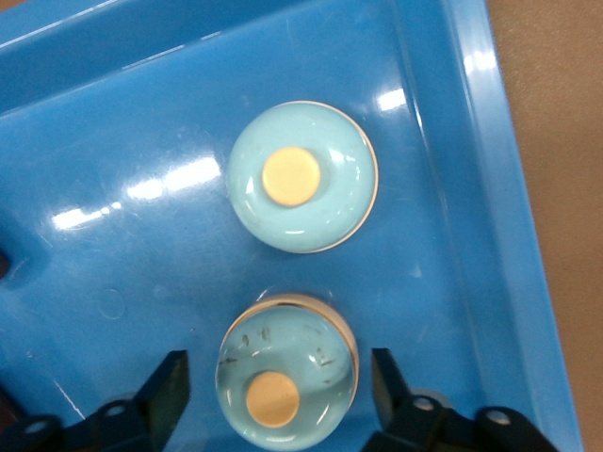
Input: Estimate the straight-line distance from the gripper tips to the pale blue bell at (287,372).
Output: The pale blue bell at (287,372) is 2.6 cm away.
